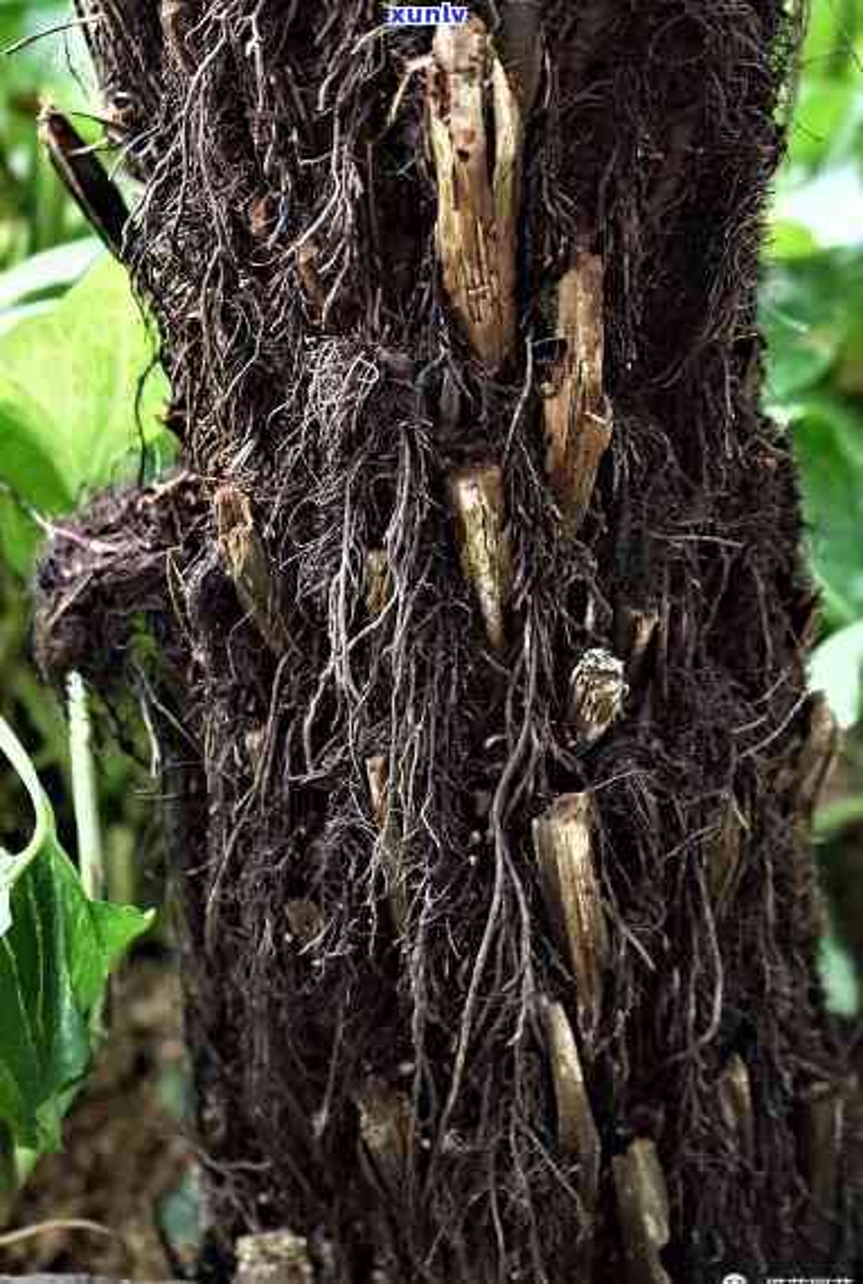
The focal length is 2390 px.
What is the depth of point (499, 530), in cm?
53.9
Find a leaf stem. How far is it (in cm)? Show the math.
Pixel: (84, 791)
Edge pixels: (75, 674), (95, 899)
Size in pixels = sqrt((95 - 75)^2 + (899 - 674)^2) = 226 px
Actual size: about 6.4 cm
Depth = focal length * actual size / size in pixels = 2390 * 6.4 / 226 = 67.7 cm
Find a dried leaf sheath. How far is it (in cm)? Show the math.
Pixel: (474, 185)
Edge pixels: (465, 28), (492, 366)
Size in pixels = sqrt((492 - 465)^2 + (366 - 28)^2) = 339 px
Actual size: about 7.3 cm
Depth = focal length * actual size / size in pixels = 2390 * 7.3 / 339 = 51.5 cm
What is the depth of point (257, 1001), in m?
0.602
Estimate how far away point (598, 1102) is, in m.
0.589
